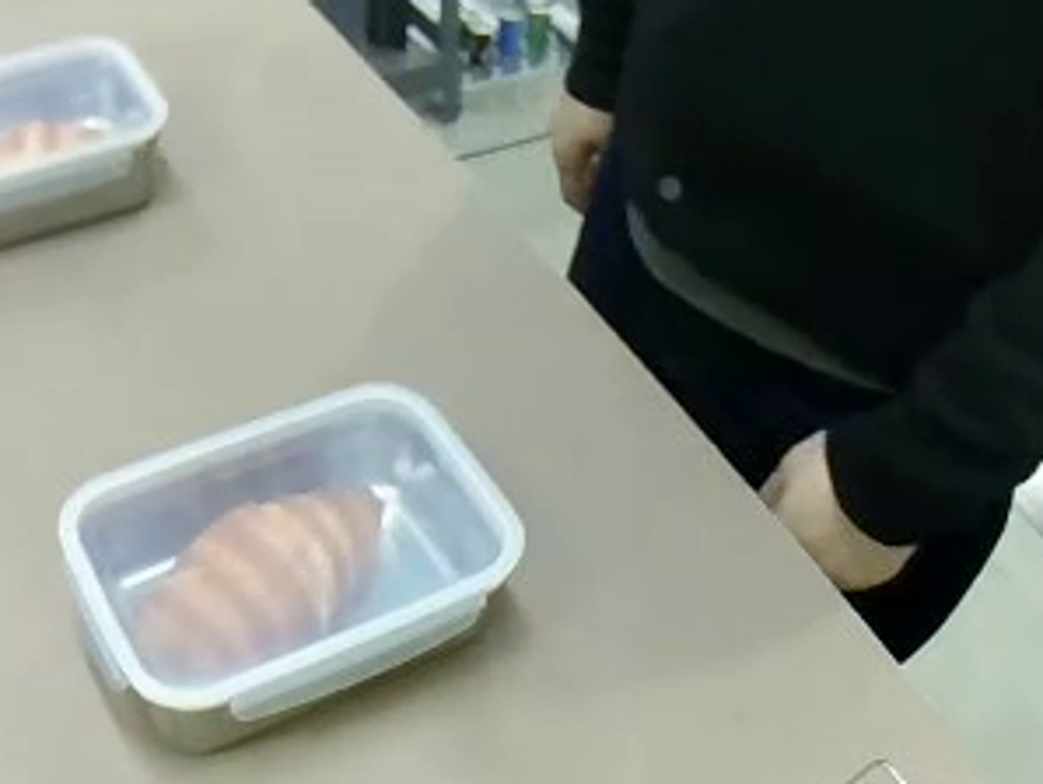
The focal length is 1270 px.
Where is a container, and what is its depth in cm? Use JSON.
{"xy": [446, 537], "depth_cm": 61.1}
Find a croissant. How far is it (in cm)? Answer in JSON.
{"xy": [260, 586], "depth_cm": 55.8}
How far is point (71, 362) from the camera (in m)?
0.695
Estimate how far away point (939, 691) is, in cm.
165.6
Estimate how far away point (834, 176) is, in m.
0.621
